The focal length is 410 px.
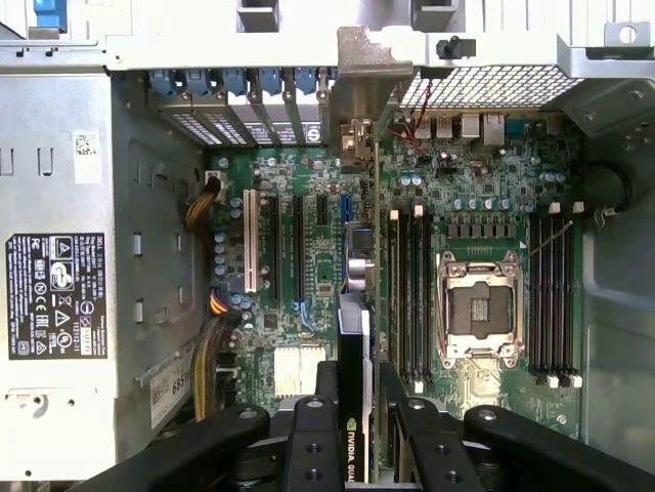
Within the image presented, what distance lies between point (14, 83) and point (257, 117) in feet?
0.421

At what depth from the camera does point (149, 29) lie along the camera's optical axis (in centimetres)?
36.2

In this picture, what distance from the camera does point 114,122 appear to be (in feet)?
0.672

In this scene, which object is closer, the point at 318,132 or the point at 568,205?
the point at 318,132

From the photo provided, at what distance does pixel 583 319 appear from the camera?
0.348 meters

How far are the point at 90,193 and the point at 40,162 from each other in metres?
0.029

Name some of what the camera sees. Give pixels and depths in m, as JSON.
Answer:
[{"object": "gpu", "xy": [353, 350], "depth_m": 0.136}]

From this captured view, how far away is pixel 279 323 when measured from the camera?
1.155 ft

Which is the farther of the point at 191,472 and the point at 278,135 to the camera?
the point at 278,135

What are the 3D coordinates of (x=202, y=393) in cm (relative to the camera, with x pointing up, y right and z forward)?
(-9.7, -8.6, 27.4)

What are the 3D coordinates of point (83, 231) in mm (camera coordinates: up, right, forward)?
(10, -125, 204)

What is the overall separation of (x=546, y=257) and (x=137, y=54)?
0.336m

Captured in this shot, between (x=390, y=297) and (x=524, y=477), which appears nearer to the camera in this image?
(x=524, y=477)

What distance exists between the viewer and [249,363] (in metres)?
0.354

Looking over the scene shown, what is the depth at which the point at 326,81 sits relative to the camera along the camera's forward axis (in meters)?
0.234

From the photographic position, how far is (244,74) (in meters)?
0.224

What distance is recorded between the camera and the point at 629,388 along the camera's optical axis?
29.9 cm

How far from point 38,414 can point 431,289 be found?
0.931 ft
